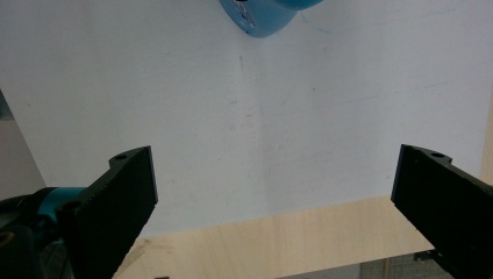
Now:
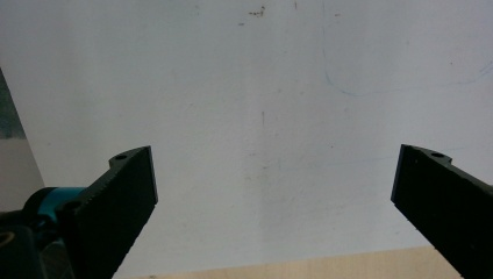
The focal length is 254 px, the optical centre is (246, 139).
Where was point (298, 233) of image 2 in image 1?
[288, 183]
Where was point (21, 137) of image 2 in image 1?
[0, 99]
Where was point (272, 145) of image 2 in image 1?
[253, 91]
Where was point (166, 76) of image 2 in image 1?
[140, 24]
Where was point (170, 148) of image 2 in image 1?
[151, 100]
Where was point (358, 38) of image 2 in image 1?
out of view
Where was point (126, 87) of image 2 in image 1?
[100, 39]
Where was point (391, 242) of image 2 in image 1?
[383, 187]
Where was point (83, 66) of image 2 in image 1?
[54, 20]
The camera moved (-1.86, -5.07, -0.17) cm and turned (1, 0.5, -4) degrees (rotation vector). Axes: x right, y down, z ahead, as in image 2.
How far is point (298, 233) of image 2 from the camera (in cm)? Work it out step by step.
In image 1: (288, 183)
Lens distortion: small
Corrected for the turn = (288, 183) rotated by (-1, -0.5, 4) degrees = (283, 190)
Shift in y = 190 - 233 = -43 px
Pixels from centre = 190 - 139 = 51 px
Depth = (focal length * move down - pixels from centre * move ahead) / shift = (254 * (-5.07) - 51 * (-0.17)) / (-43) = (-1287.78 - (-8.67)) / (-43) = -1279.11 / (-43) = 29.7 cm
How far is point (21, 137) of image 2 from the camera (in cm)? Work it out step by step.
In image 1: (0, 99)
Lens distortion: small
Corrected for the turn = (0, 99) rotated by (-1, -0.5, 4) degrees = (0, 86)
Shift in y = 86 - 137 = -51 px
Pixels from centre = 86 - 139 = -53 px
Depth = (focal length * move down - pixels from centre * move ahead) / shift = (254 * (-5.07) - (-53) * (-0.17)) / (-51) = (-1287.78 - 9.01) / (-51) = -1296.79 / (-51) = 25.4 cm
